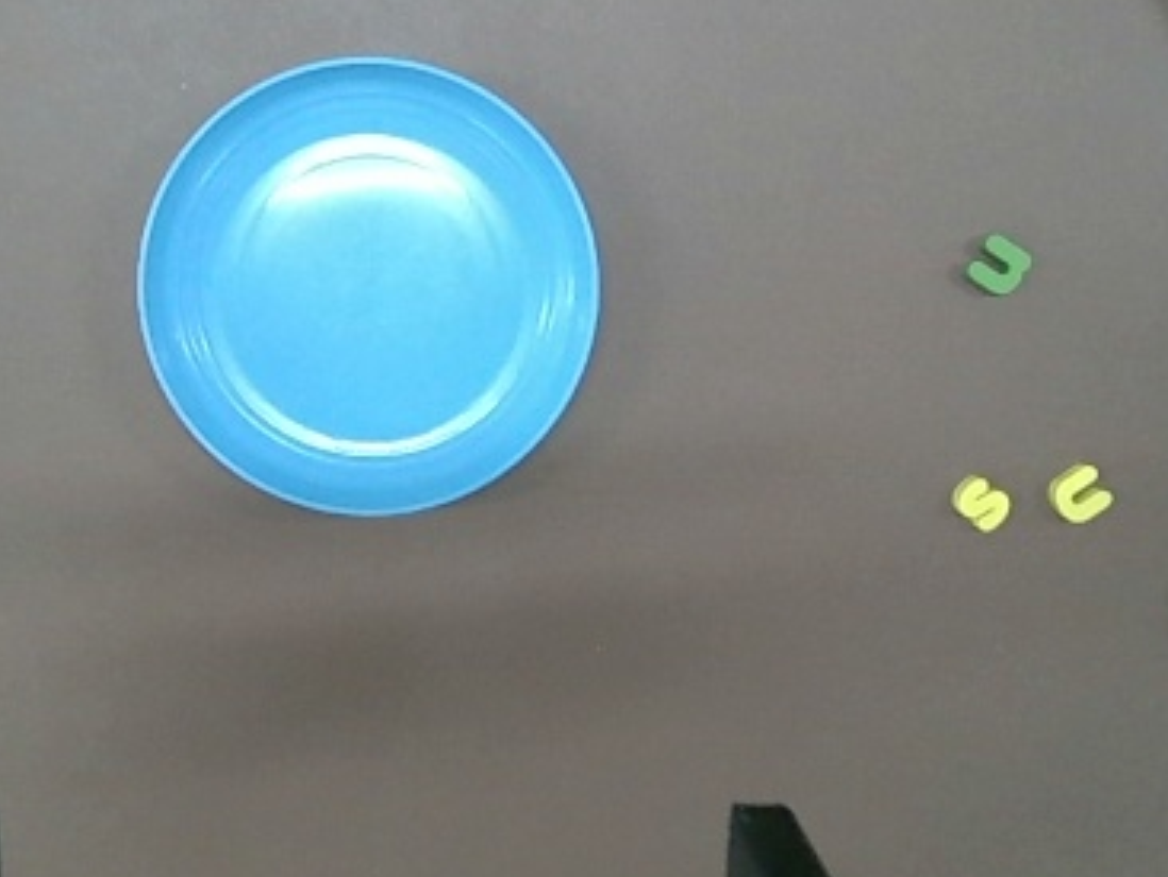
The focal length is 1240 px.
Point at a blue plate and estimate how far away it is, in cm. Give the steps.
Position in the image: (365, 272)
Opposite edges: (207, 124), (532, 449)
Size in pixels = sqrt((532 - 207)**2 + (449 - 124)**2) = 460 px
Physical size ~ 19.8 cm
Distance from the camera = focal length * physical size / size in pixels = 1240 * 19.8 / 460 = 53.4 cm
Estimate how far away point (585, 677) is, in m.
0.581
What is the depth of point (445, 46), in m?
0.544
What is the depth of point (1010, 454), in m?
0.578
